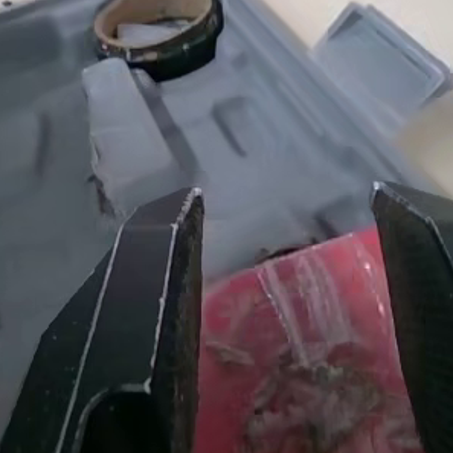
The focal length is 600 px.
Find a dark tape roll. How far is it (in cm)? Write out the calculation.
Location: (185, 52)
Opposite edges: (97, 43), (222, 20)
Size in pixels = √((222 − 97)² + (43 − 20)²) = 127 px
Actual size ≈ 4.0 cm
Distance = focal length × actual size / size in pixels = 600 × 4.0 / 127 = 18.9 cm
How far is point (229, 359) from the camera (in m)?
0.101
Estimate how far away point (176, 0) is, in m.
0.208
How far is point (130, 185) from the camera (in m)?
0.145
